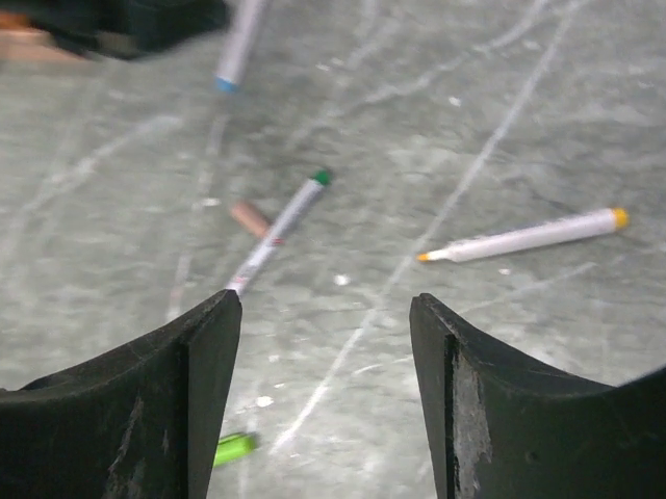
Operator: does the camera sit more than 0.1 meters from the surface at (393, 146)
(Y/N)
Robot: Y
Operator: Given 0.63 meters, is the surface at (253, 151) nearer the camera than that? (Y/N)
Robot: Y
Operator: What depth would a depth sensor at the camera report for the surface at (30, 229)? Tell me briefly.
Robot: 0.373 meters, roughly.
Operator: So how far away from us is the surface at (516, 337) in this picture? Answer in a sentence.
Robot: That's 0.252 meters.
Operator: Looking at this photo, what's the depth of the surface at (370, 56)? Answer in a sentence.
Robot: I'd estimate 0.296 meters.
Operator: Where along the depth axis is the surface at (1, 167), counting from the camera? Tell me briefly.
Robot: 0.390 meters from the camera.
